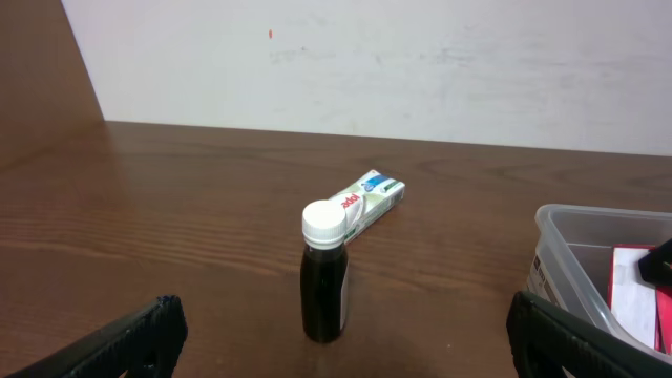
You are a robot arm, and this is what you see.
will need to grip the dark bottle at (326, 255), how wide is it
Tell me briefly.
=> My estimate is 3.4 cm.
Planning a pinch grasp: is the white cap at (326, 222) narrower than the 5 cm finger gap? (yes/no)
=> yes
